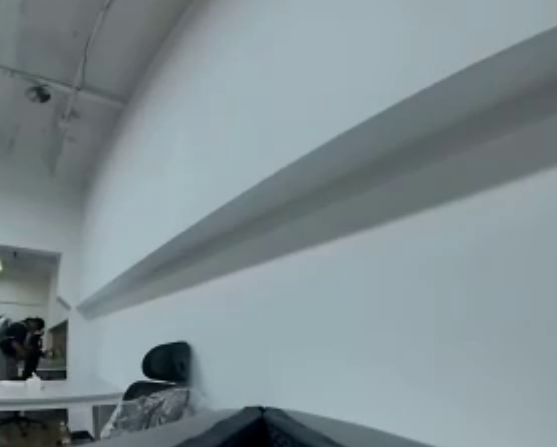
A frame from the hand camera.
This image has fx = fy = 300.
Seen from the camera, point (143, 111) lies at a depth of 192 cm.
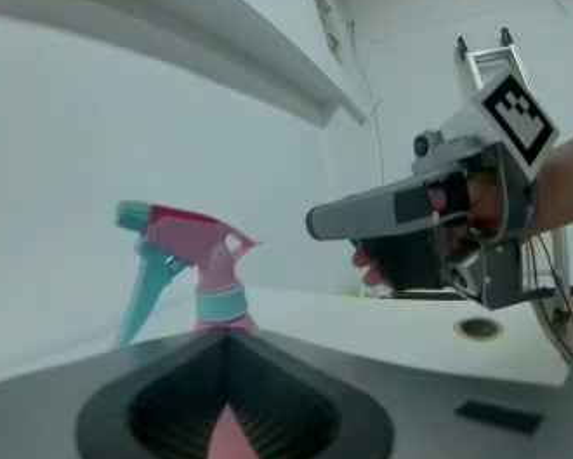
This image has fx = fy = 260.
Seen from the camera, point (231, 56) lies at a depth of 71 cm.
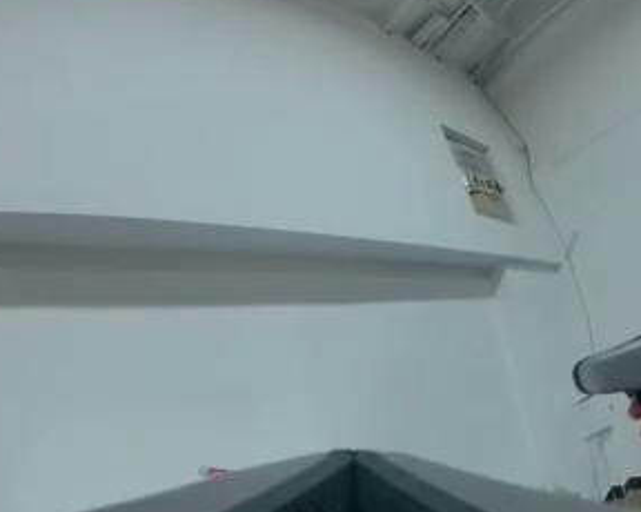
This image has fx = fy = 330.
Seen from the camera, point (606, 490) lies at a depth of 115 cm.
